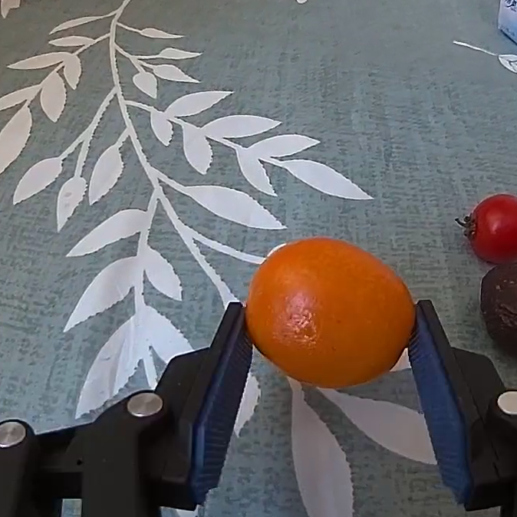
[INFO] grip width for the orange at (x=330, y=311): 4.0 cm.
[INFO] depth reading for the orange at (x=330, y=311): 10.2 cm.
